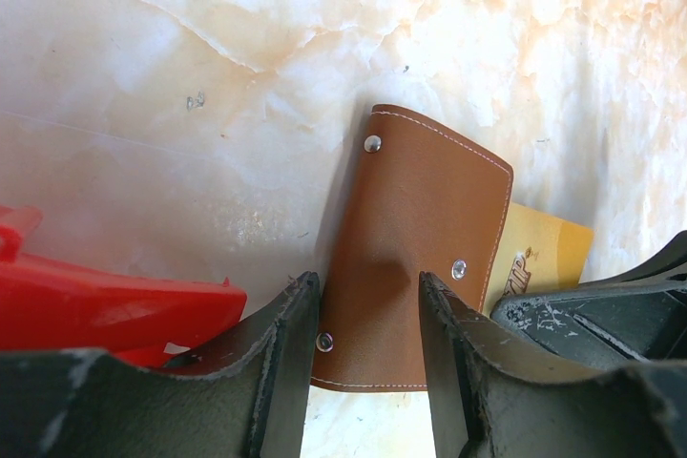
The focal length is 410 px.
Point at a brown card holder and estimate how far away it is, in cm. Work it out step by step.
Position in the image: (431, 191)
Endpoints: (378, 391), (447, 129)
Size in the image = sqrt((447 - 378)^2 + (391 - 129)^2) = 271 px
Real size ≈ 10.3 cm
Depth = focal length * real size / size in the image = 410 * 10.3 / 271 = 15.6 cm
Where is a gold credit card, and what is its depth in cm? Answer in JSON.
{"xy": [543, 248], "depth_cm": 19.0}
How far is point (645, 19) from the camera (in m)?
0.29
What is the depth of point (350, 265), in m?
0.15
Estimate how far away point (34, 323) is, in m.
0.07
